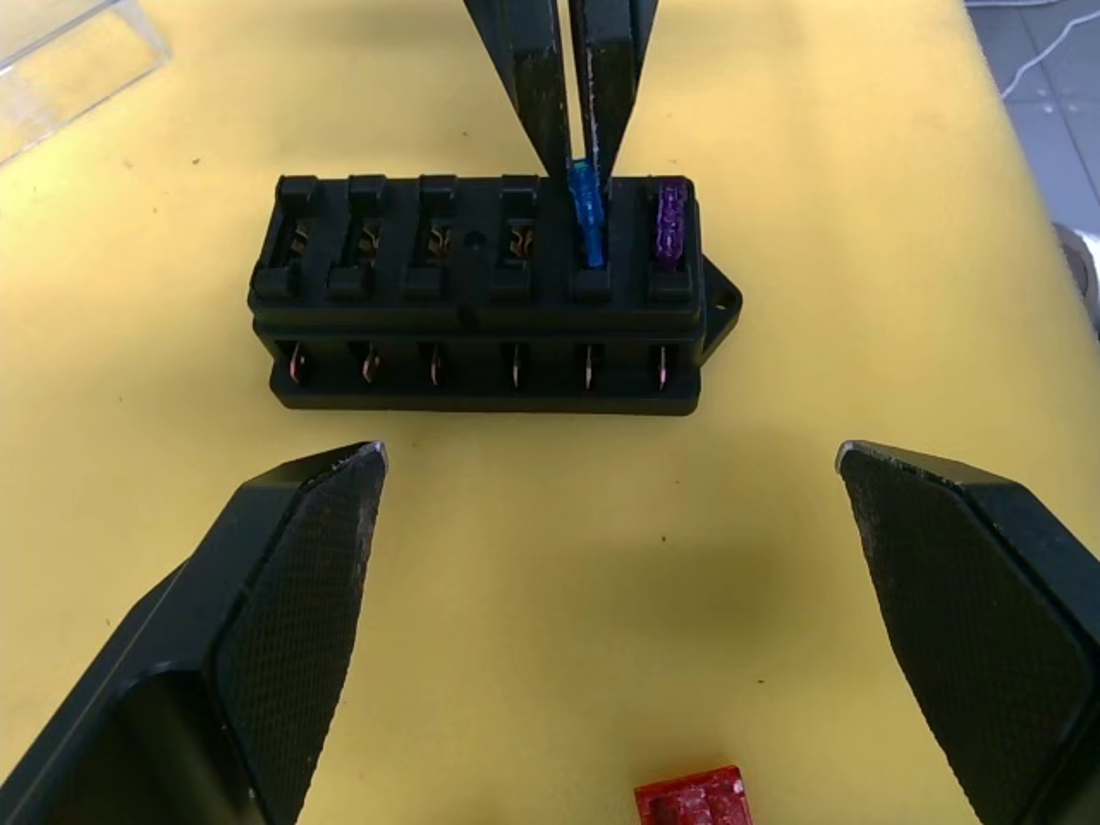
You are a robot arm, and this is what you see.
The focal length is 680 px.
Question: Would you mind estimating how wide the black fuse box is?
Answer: 4.7 cm.

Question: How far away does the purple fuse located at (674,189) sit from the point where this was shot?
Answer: 13.2 cm.

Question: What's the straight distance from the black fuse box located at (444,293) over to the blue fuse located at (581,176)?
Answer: 3.4 cm.

